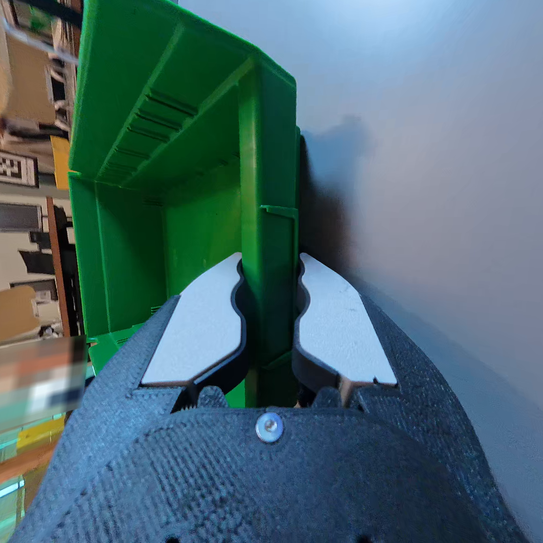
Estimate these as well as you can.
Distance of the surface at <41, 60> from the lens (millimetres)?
The camera is separated from the surface at <41, 60> by 1082 mm.
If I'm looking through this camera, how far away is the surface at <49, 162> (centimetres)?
In this image, the depth of the surface at <49, 162> is roughly 188.7 cm.
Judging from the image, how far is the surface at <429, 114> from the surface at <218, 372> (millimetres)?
Taking depth into account, the surface at <429, 114> and the surface at <218, 372> are 128 mm apart.
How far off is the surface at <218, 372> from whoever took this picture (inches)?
From the viewpoint of this photo, the surface at <218, 372> is 2.6 in away.
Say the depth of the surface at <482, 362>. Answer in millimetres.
The surface at <482, 362> sits 89 mm from the camera.
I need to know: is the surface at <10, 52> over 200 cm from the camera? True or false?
False.
